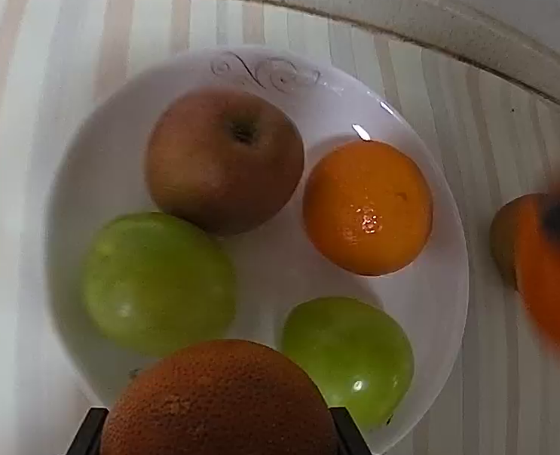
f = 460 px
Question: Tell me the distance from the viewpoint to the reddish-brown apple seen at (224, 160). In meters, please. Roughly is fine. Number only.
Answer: 0.16

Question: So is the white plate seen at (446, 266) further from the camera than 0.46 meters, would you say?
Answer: No

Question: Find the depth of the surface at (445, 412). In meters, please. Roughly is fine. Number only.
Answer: 0.25

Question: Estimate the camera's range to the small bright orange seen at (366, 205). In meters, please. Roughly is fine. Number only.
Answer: 0.20

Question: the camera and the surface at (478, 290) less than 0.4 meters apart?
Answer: Yes

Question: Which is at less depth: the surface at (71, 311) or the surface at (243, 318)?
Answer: surface at (71, 311)

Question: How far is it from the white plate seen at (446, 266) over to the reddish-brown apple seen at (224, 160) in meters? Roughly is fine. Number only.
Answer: 0.14

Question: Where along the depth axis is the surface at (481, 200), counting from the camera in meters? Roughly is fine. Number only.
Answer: 0.30

